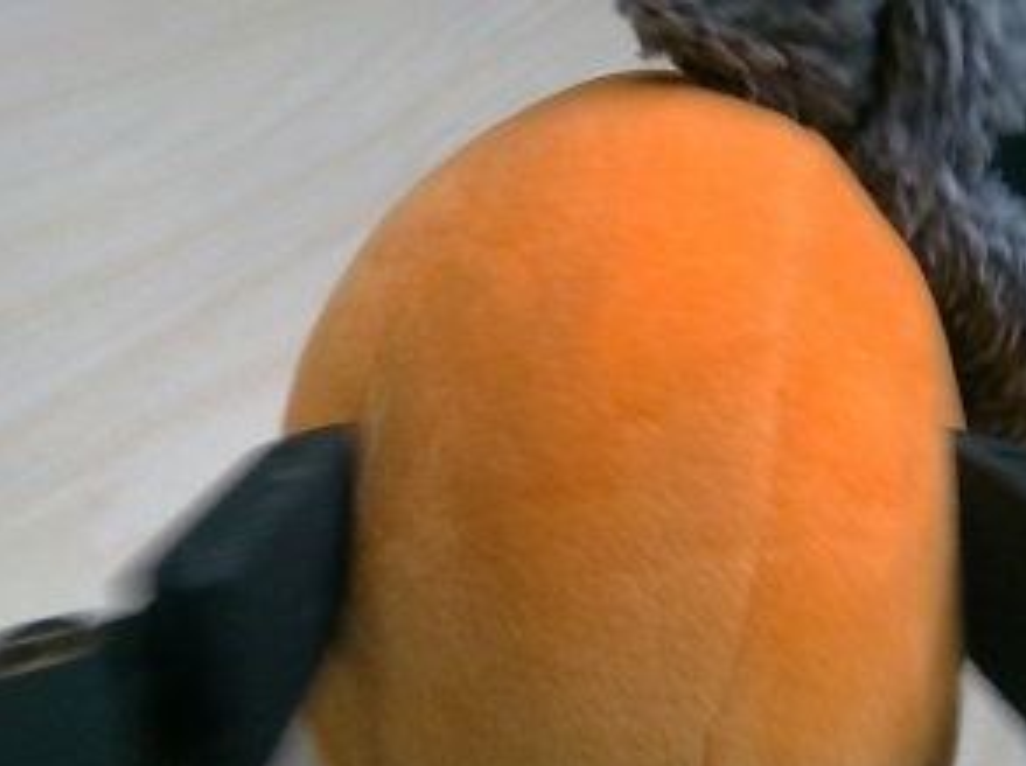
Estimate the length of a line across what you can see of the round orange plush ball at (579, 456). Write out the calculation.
Physical size ≈ 6.2 cm
Opposite edges: (358, 456), (950, 456)
Size in the image = 950 - 358 = 592 px
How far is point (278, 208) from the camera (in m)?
0.254
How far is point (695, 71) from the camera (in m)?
0.099
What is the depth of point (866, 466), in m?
0.072
